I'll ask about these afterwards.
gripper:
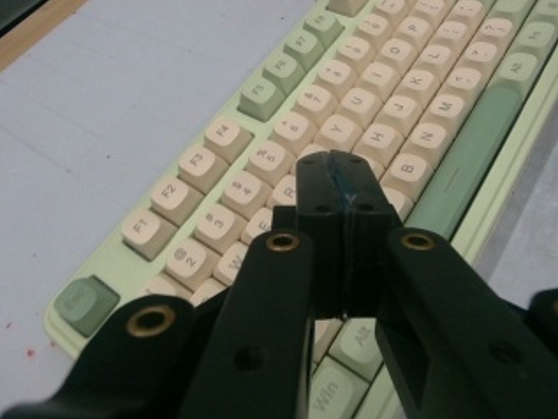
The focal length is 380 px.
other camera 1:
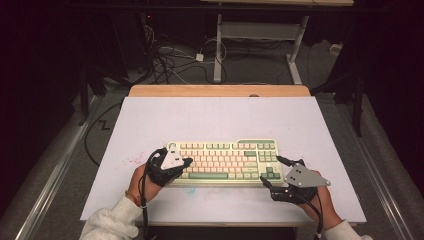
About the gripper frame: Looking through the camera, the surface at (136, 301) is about 6.7 cm away.
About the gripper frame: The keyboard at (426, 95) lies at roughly 17.5 cm from the camera.
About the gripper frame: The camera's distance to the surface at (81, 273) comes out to 17.4 cm.
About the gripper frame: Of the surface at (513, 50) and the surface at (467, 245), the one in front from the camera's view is the surface at (467, 245).
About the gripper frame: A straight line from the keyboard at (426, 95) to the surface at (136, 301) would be 15.9 cm long.
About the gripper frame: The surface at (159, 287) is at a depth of 15.4 cm.
